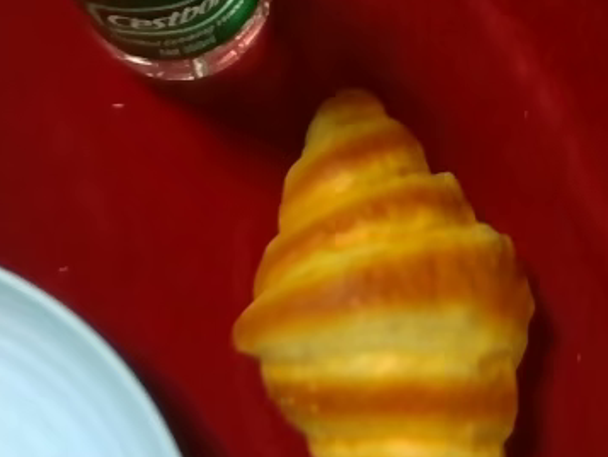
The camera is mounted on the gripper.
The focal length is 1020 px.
Which is the more distant of the point at (419, 277) and the point at (11, 82)?
a: the point at (11, 82)
b: the point at (419, 277)
Answer:
a: the point at (11, 82)
From this vantage point, how far off is the point at (264, 113)?
a: 13.2 in
b: 24.7 in
Answer:
a: 13.2 in
Depth to the point at (511, 57), please.
a: 6.9 in
b: 13.1 in
c: 25.0 in
d: 47.7 in
Answer:
b: 13.1 in
